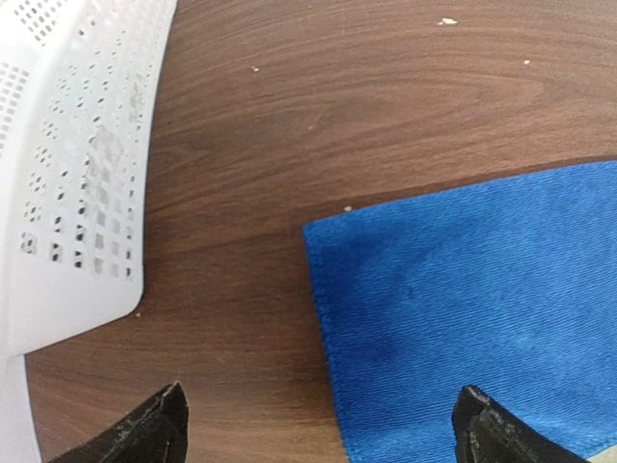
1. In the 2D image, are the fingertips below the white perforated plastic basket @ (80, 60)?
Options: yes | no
yes
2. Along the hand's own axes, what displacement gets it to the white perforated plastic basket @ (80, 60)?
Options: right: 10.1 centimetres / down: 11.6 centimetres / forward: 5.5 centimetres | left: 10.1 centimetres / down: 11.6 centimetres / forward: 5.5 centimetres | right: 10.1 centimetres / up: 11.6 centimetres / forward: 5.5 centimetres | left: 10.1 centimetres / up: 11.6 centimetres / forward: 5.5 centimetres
left: 10.1 centimetres / up: 11.6 centimetres / forward: 5.5 centimetres
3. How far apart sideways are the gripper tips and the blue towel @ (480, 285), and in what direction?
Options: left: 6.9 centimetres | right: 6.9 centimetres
right: 6.9 centimetres
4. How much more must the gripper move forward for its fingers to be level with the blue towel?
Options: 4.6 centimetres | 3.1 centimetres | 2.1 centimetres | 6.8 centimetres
4.6 centimetres
